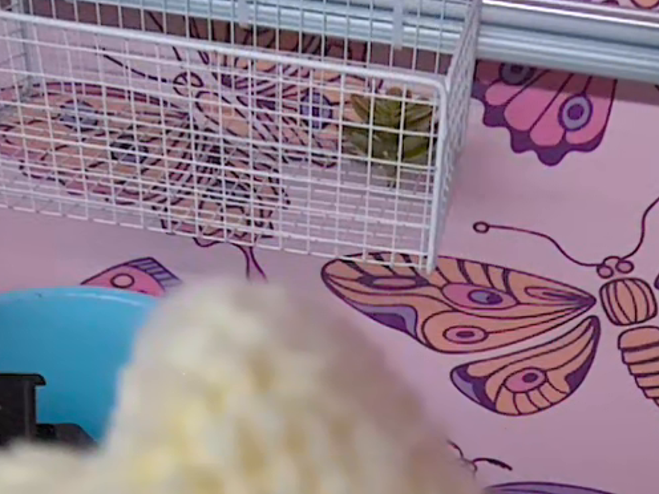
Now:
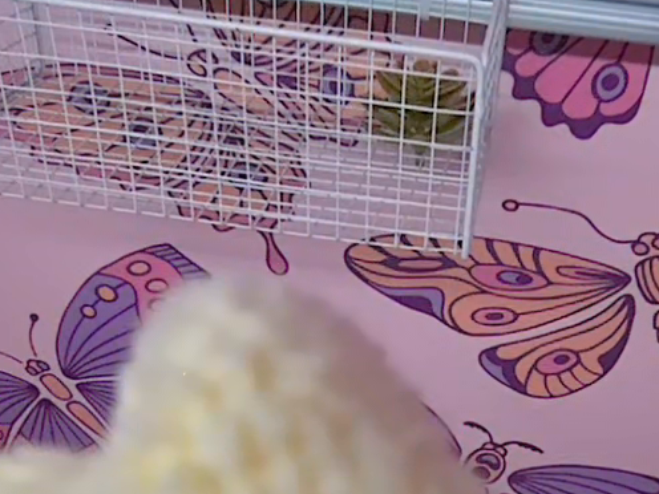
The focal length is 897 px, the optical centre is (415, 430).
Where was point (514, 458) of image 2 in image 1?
[484, 474]
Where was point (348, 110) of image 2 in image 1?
[324, 133]
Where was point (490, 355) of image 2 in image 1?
[461, 372]
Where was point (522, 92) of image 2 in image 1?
[492, 119]
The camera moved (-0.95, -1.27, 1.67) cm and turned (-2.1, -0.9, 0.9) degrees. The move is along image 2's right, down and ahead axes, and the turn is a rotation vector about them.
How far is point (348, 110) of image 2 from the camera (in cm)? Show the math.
Same point in image 1: (324, 133)
Lens distortion: small, but non-square pixels can throw off triangulation
Estimated depth ≈ 55.1 cm
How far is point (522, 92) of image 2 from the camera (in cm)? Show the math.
Same point in image 1: (492, 119)
Lens distortion: small, but non-square pixels can throw off triangulation
Estimated depth ≈ 53.1 cm
